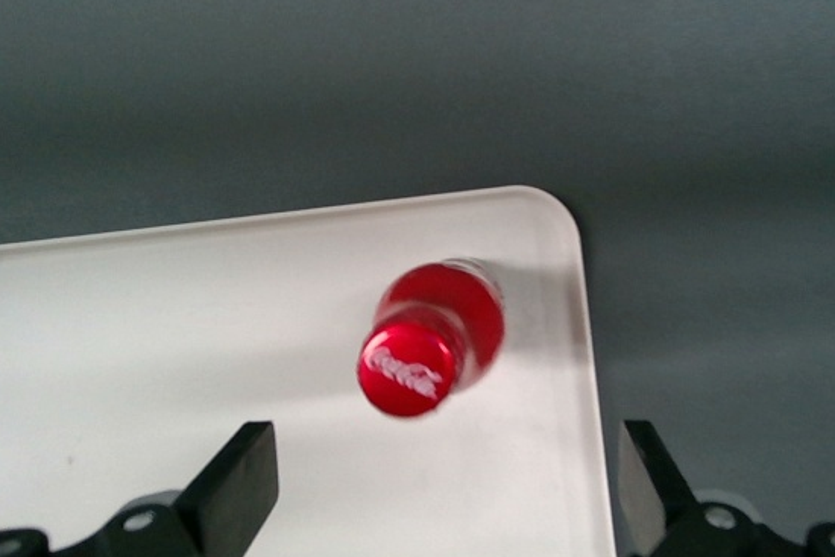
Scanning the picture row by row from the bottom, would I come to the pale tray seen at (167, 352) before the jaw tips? No
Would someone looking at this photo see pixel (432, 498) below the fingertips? Yes
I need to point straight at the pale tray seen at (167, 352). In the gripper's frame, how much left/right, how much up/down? 17.4 cm left; 4.2 cm down
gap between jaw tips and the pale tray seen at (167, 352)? Approx. 25.5 cm
